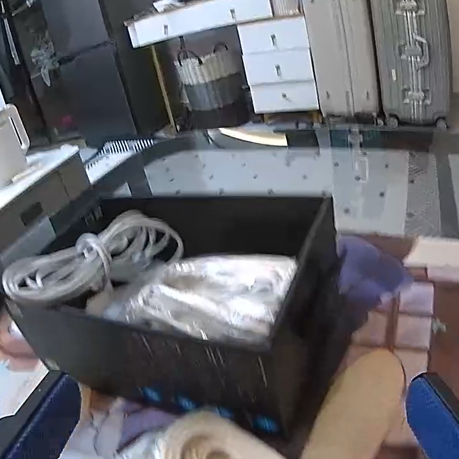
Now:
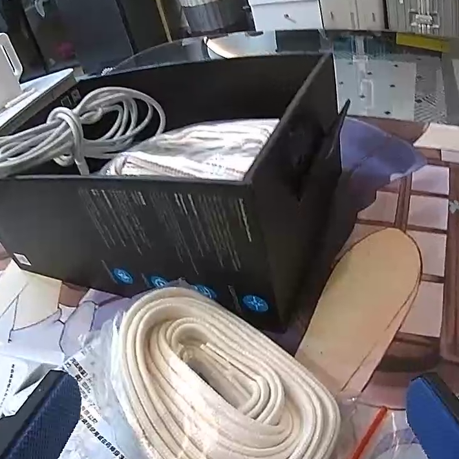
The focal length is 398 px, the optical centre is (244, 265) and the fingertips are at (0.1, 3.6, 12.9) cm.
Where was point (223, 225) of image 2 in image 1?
[243, 370]
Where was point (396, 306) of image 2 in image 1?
[382, 419]
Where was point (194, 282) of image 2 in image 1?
[215, 404]
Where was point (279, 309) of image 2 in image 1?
[285, 427]
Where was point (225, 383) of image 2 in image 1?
out of view
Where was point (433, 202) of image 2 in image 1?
[418, 322]
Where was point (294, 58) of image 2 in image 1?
[300, 200]
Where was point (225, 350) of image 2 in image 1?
out of view
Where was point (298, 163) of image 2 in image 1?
[303, 307]
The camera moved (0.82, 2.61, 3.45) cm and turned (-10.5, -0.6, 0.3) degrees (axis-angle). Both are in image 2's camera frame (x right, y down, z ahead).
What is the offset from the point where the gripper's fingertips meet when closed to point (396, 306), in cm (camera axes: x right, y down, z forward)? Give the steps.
Same point in image 1: (382, 419)
Lens distortion: too large to triangulate
Depth by eye ~ 15.7 cm
Right of the camera ~ 6.3 cm
Down from the camera ~ 1.7 cm
From the fingertips = (right, down, depth) - fingertips = (6.3, 1.7, 15.7) - (0.1, 3.6, 12.9) = (6.2, -1.9, 2.8) cm
Would the fingertips close on that exact spot? no
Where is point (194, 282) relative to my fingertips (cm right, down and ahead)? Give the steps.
Same point in image 1: (215, 404)
Lens distortion: too large to triangulate
Depth by eye ~ 15.4 cm
Right of the camera = (x - centre x) * depth / focal length = (194 - 244) * 15.4 / 398 = -1.9 cm
Down from the camera = (y - centre y) * depth / focal length = (282 - 265) * 15.4 / 398 = 0.7 cm
From the fingertips = (right, down, depth) - fingertips = (-1.9, 0.7, 15.4) - (0.1, 3.6, 12.9) = (-2.0, -2.9, 2.5) cm
Would the fingertips close on that exact spot? no
